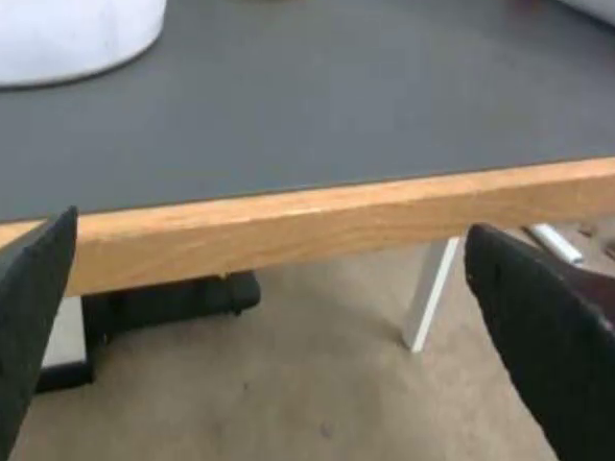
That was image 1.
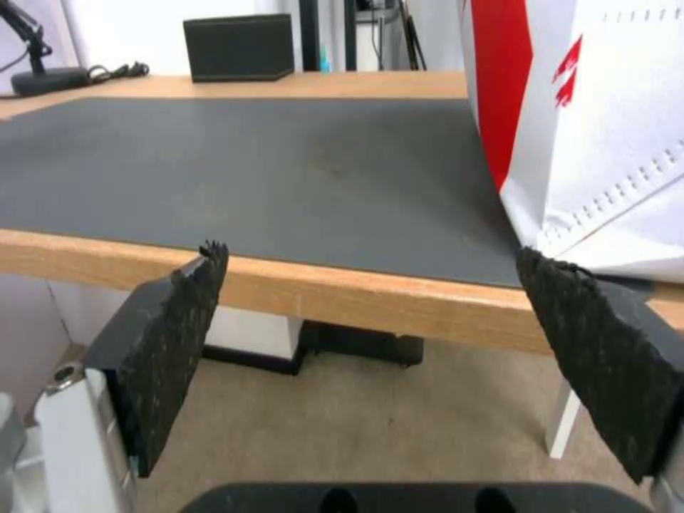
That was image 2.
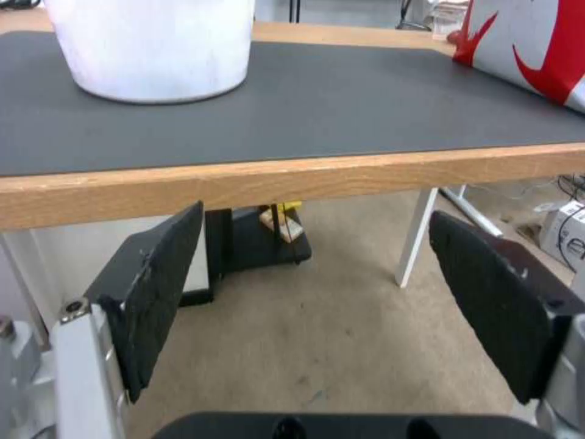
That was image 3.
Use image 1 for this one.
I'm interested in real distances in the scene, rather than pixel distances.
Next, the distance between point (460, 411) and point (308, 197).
Straight line: 108 cm.
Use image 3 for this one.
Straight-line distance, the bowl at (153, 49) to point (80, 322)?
About 24 cm.
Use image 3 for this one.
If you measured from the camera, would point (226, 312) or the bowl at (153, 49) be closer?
The nearer one is the bowl at (153, 49).
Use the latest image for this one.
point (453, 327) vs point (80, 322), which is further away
Looks like point (453, 327).
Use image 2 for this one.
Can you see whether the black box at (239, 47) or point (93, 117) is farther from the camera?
It would be the black box at (239, 47).
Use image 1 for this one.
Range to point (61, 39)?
Estimated at 26 cm.
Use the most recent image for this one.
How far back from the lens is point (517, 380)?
Around 8 cm.
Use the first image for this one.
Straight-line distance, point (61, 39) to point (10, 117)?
Close to 4 cm.
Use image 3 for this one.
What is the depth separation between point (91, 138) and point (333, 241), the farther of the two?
122 cm more distance.
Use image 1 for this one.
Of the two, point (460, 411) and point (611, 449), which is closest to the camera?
Point (611, 449) is the nearer one.
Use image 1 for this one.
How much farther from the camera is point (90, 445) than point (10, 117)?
Point (90, 445) sits 74 cm further back.
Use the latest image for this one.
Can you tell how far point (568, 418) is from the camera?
Roughly 7 cm from the viewpoint.
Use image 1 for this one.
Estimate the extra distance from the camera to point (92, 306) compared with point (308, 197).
That's about 90 cm.
